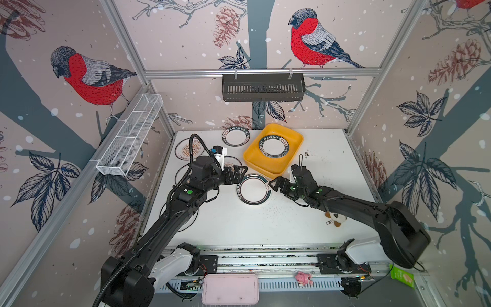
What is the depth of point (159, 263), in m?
0.53
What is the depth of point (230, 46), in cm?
87.7
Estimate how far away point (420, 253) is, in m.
0.44
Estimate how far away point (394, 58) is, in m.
0.87
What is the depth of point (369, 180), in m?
1.05
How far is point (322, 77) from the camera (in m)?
1.00
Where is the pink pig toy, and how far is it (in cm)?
(302, 279), 68.8 cm
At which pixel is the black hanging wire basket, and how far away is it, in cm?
(290, 87), 95.2 cm
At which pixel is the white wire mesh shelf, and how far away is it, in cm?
(127, 134), 78.3 cm
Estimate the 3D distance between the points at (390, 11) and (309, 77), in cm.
39.6
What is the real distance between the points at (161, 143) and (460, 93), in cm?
136.6
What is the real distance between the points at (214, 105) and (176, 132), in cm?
34.4
